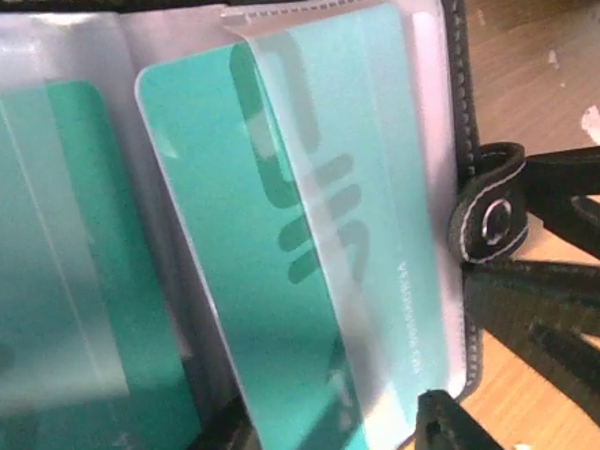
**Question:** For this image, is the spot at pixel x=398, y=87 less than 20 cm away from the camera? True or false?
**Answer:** True.

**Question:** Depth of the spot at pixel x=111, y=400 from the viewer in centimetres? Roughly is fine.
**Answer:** Maybe 7 cm.

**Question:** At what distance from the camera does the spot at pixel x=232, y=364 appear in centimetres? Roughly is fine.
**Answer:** 8 cm, roughly.

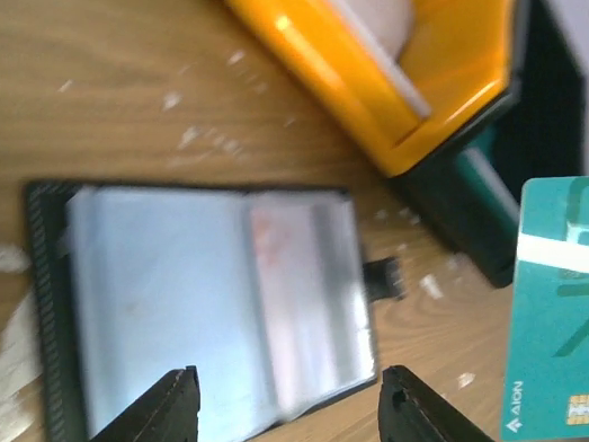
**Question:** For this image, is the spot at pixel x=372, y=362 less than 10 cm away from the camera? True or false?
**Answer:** False.

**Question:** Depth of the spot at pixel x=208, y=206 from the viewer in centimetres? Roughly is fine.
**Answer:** Maybe 17 cm.

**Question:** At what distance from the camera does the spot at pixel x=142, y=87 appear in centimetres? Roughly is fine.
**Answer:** 17 cm, roughly.

